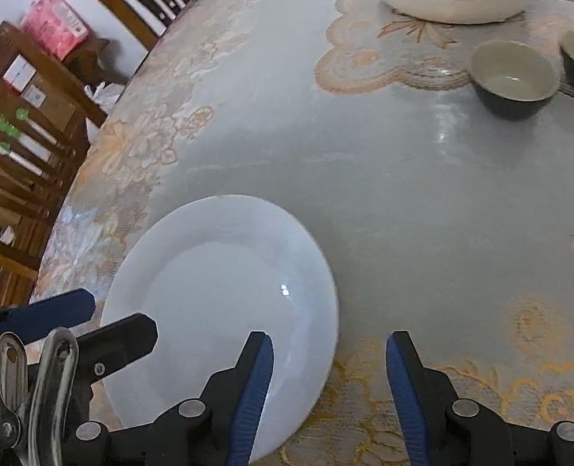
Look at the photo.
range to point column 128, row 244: 251 millimetres
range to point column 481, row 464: 51 millimetres
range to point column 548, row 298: 137 millimetres
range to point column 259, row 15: 353 millimetres
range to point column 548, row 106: 182 millimetres
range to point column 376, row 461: 135 millimetres
